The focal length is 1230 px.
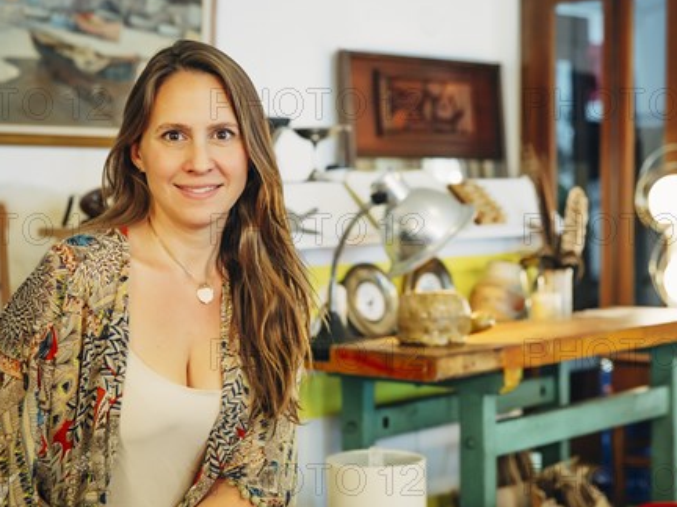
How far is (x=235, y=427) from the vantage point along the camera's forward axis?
221 cm

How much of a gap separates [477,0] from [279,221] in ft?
7.64

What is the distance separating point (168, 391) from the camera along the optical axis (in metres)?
2.14

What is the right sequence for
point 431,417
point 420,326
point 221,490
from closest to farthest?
point 221,490 → point 420,326 → point 431,417

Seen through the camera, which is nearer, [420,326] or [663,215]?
[420,326]

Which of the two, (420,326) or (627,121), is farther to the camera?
(627,121)

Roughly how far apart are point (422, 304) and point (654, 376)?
129 cm

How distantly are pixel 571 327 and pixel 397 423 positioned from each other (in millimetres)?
575

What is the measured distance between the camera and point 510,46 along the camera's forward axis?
4.63m

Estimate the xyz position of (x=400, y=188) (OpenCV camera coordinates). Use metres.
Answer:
(0.16, -0.17, 3.22)

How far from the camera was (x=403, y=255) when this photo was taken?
10.3 feet

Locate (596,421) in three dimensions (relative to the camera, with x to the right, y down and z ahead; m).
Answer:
(0.78, 0.51, 3.71)

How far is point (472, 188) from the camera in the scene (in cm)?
401

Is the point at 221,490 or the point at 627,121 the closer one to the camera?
the point at 221,490

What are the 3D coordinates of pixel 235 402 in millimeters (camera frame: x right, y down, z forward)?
(-185, 269, 2207)

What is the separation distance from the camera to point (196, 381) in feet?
7.23

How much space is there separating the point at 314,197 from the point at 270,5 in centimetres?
63

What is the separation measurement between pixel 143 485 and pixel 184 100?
27.2 inches

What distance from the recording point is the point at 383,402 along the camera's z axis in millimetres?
3808

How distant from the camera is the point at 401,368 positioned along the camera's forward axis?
3.02m

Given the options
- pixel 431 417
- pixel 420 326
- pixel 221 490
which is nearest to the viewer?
pixel 221 490

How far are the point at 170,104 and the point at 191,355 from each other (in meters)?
0.46

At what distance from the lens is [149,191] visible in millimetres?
2295
